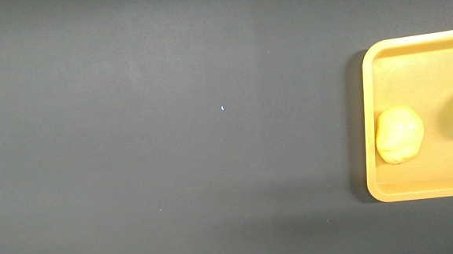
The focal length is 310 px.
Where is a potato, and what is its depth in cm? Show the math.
Position in the image: (399, 135)
Endpoints: (400, 105), (400, 163)
Apparent span = 163 − 105 = 58 px
Actual span ≈ 9.0 cm
Distance from the camera = focal length × actual span ÷ apparent span = 310 × 9.0 ÷ 58 = 48.1 cm
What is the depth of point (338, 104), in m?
0.517
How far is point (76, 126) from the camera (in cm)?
55.7
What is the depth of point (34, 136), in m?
0.566
